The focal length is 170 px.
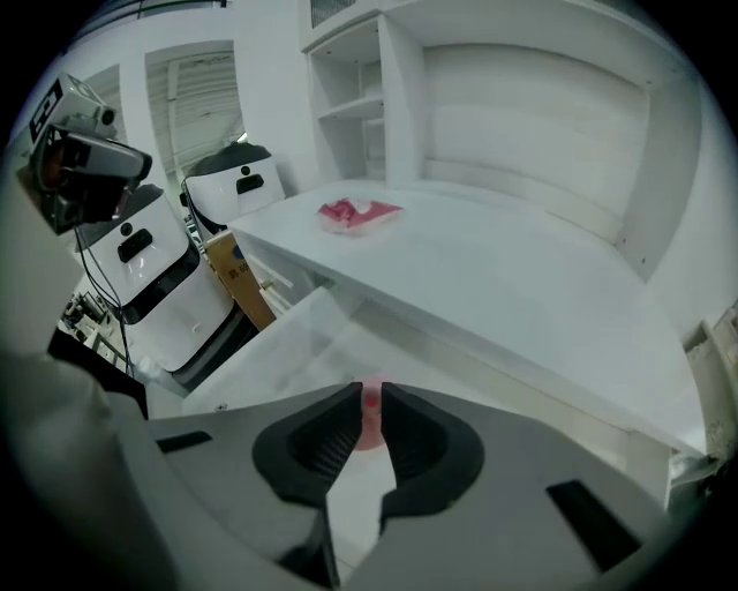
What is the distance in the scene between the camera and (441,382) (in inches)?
7.86

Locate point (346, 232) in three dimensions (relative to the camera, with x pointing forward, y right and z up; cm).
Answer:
(21.9, -3.1, 8.3)

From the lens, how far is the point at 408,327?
0.853 ft

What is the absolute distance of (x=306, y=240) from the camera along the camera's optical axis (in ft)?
0.720

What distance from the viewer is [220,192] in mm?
656

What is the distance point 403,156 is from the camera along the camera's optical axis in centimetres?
41.6

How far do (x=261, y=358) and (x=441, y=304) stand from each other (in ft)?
0.634

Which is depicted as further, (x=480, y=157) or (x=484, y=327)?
(x=480, y=157)

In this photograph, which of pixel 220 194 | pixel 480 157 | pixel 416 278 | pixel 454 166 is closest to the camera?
pixel 416 278

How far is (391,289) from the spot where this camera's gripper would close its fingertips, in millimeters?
72

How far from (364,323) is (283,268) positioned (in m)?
0.163

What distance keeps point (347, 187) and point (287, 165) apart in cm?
86.9

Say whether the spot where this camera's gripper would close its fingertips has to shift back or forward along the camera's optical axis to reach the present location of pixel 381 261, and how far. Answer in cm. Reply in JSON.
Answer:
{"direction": "forward", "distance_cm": 6.4}

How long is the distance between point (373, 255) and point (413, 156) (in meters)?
0.499

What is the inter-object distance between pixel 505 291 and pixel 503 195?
1.642 feet

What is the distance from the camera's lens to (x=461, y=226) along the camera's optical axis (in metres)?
0.231

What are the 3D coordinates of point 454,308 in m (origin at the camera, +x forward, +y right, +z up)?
(0.121, 0.062, -0.009)

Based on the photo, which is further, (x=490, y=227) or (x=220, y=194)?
(x=220, y=194)

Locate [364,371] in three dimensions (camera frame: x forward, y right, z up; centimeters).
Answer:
(22.0, -0.7, -9.9)

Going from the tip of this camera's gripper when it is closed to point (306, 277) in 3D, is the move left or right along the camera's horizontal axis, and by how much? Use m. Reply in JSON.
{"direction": "left", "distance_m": 0.081}

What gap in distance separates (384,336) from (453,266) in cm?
14.4

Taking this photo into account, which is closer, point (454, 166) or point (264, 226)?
point (264, 226)

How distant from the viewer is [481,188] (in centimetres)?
44.9

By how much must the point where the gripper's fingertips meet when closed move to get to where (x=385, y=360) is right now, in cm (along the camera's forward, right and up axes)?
(12.2, 2.8, -3.4)

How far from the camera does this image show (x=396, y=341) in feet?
0.812

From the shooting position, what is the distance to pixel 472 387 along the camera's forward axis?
18.9 centimetres

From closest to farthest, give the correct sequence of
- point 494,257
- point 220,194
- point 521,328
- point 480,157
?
1. point 521,328
2. point 494,257
3. point 480,157
4. point 220,194
